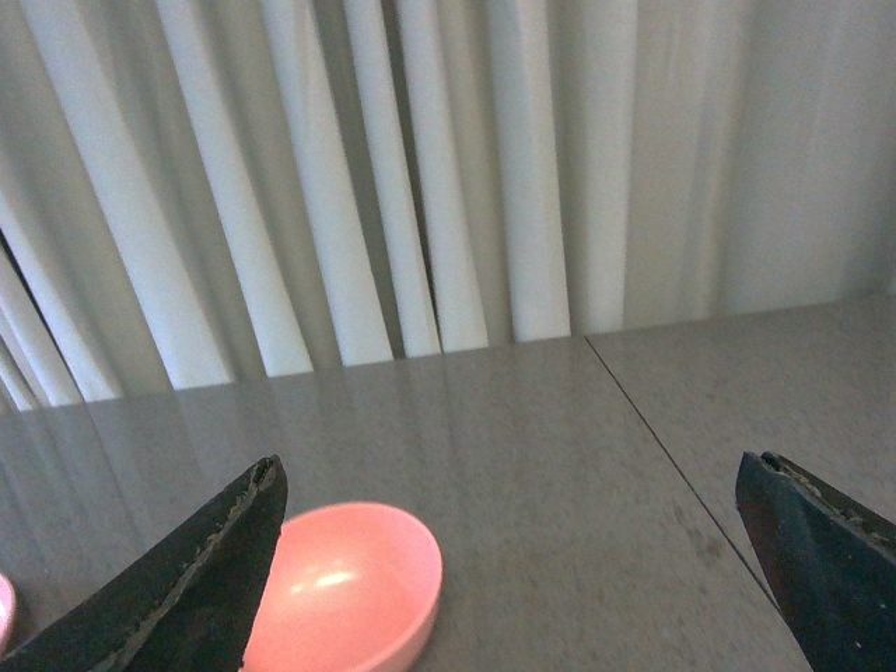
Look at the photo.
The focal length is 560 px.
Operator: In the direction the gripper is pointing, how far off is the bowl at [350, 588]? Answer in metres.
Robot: 0.171
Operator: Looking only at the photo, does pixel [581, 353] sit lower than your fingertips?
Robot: no
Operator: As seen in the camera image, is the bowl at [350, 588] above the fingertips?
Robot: no
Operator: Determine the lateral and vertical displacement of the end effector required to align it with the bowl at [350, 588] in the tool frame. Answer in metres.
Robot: 0.076 to the left, 0.269 down
